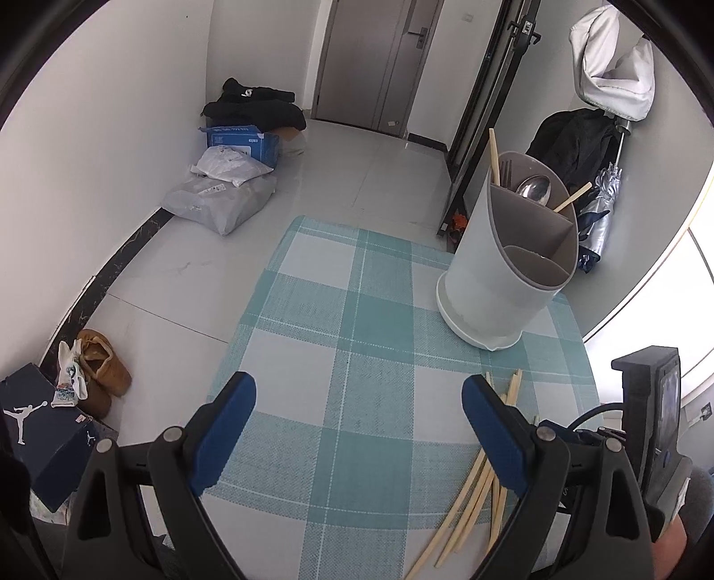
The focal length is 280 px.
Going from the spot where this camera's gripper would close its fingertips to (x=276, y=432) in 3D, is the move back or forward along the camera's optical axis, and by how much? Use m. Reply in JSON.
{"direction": "forward", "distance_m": 0.049}

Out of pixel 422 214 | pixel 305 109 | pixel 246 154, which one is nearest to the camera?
pixel 246 154

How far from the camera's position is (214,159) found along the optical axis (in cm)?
91.1

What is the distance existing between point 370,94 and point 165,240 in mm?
2032

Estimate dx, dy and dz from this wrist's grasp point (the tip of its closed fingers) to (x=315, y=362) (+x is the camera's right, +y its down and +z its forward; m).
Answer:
(-0.034, 0.013, 0.093)

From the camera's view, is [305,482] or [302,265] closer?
[305,482]

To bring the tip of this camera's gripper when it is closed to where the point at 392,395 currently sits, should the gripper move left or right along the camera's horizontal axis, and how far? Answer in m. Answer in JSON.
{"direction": "right", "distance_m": 0.030}

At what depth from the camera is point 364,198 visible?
1241mm

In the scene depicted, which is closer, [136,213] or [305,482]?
[305,482]

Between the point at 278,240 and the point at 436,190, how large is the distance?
103.0cm

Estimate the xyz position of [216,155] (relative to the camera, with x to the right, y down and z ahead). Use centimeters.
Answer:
(-58.4, -61.9, 91.5)

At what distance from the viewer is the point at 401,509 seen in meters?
0.157

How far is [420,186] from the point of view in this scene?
1.470 m

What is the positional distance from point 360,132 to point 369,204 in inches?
50.16

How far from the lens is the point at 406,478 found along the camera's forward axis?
17.4 cm

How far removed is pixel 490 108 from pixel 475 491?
106.8cm

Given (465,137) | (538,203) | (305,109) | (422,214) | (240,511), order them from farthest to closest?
(305,109), (465,137), (422,214), (538,203), (240,511)

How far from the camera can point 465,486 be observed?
171mm

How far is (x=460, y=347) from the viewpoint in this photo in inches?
10.43

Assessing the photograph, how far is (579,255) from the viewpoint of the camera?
37.5 centimetres

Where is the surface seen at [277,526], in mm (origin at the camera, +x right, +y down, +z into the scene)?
(-53, 149, 134)

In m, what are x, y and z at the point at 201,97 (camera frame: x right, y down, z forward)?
(-0.642, -0.857, 0.758)

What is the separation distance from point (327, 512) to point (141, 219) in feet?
3.546

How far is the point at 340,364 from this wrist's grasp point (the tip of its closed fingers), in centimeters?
10.0

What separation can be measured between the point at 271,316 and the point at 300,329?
0.029 meters

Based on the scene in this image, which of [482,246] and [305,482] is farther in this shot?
[482,246]

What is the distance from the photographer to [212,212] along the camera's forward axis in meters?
0.830
